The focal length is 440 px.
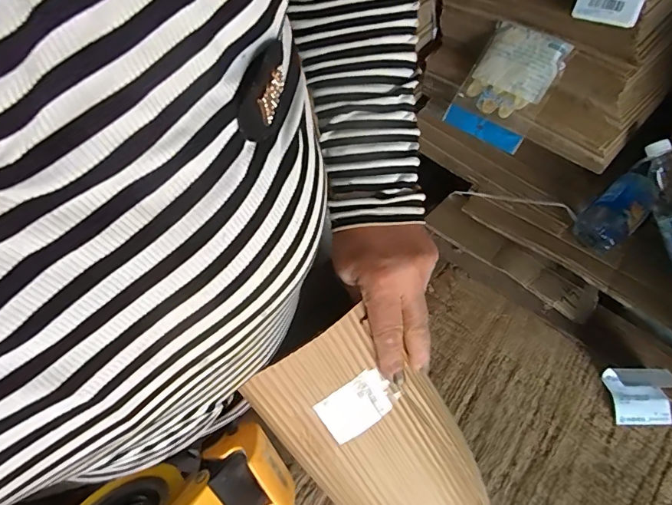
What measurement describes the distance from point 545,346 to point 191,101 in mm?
634

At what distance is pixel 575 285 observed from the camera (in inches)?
27.55

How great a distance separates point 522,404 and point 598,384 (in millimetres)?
117

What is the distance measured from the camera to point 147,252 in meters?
0.16

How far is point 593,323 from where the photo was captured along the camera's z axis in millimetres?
671

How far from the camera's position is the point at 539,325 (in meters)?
0.67

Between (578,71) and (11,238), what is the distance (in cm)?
74.3

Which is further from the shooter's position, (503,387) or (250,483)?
(503,387)

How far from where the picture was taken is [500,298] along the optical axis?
27.08 inches

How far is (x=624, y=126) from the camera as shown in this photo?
0.65 m

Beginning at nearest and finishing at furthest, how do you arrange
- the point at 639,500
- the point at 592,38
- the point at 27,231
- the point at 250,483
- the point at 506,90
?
the point at 27,231 → the point at 250,483 → the point at 639,500 → the point at 592,38 → the point at 506,90

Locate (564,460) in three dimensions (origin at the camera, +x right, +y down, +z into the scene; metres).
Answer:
(0.298, 0.270, 0.574)

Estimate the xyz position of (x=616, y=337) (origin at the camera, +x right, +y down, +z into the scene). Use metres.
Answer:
(0.422, 0.127, 0.661)

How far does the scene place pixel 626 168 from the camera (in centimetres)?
66.2

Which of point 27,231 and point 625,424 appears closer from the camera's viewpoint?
point 27,231

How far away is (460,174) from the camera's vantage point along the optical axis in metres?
0.78

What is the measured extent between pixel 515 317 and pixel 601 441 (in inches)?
7.60

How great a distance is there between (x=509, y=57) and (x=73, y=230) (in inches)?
28.26

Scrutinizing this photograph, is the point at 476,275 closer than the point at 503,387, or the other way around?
the point at 503,387

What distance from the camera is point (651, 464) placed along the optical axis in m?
0.58

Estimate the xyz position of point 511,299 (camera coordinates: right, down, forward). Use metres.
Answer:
(0.274, 0.073, 0.688)

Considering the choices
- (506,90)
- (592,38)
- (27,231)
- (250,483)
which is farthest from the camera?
(506,90)

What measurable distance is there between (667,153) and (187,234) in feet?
2.32
